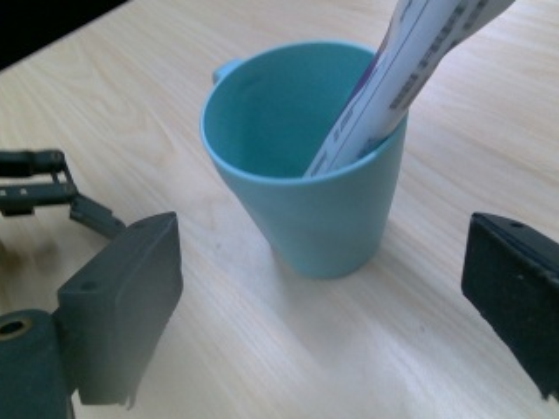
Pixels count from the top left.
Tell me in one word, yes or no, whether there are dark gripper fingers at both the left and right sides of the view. Yes
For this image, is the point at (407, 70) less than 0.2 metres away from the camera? yes
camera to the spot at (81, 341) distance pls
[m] 0.066
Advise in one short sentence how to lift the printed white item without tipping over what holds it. Grip its upper end and pull it up gently along its tilt, keeping the cup steady.
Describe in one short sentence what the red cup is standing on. The cup is actually light blue, and it stands on a pale wood-grain surface.
